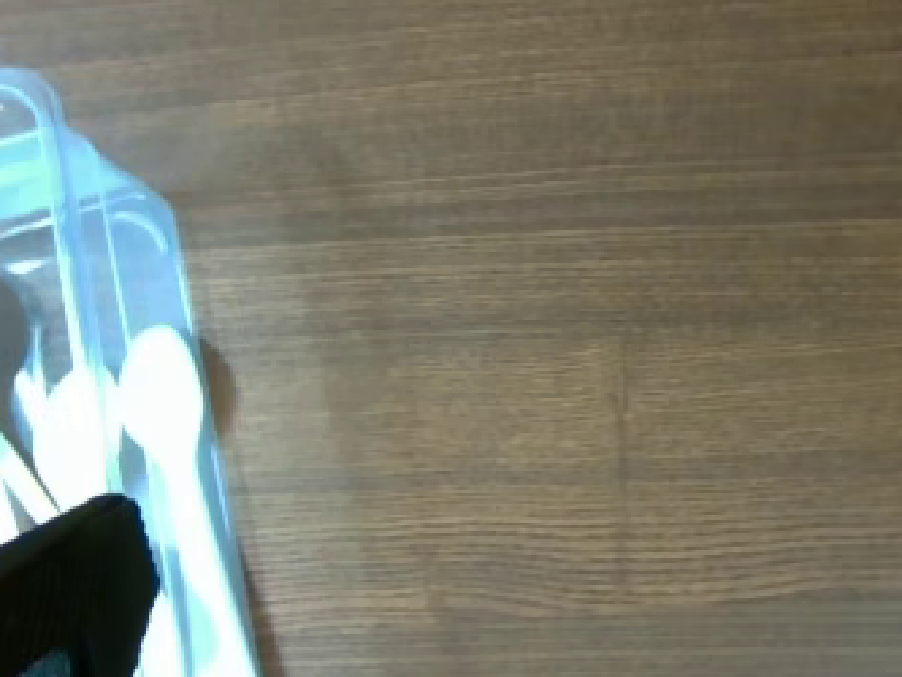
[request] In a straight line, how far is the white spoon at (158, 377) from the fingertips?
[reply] 30 cm
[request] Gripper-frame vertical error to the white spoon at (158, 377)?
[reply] 13 cm down
